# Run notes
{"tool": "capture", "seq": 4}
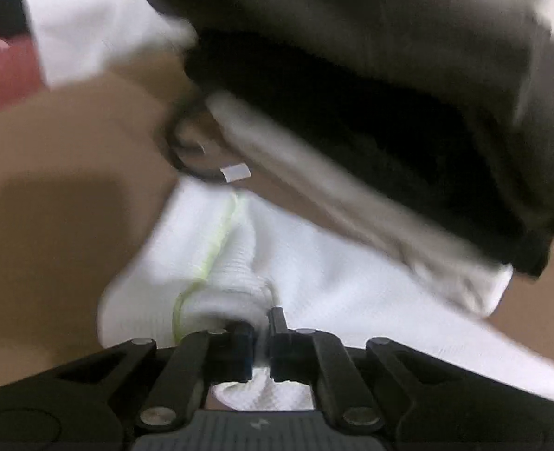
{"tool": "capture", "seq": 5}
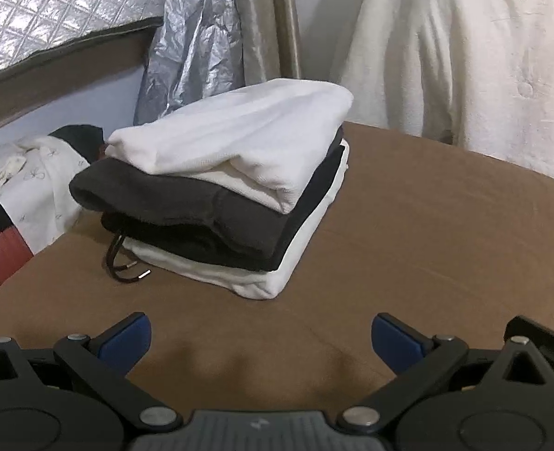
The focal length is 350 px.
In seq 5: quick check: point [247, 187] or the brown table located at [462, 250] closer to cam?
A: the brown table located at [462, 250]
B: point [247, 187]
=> B
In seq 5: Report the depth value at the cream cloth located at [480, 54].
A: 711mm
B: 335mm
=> A
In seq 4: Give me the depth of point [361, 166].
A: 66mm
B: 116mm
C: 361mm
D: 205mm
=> D
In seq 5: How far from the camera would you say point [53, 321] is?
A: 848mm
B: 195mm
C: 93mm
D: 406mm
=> D
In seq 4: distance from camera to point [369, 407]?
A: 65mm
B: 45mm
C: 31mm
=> A
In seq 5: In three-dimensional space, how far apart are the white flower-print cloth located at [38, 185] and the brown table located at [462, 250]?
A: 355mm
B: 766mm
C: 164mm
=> B
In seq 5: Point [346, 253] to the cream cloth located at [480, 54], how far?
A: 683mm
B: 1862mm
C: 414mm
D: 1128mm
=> A
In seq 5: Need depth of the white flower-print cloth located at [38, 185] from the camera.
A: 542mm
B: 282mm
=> A
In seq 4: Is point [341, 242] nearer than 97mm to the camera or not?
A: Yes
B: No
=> B
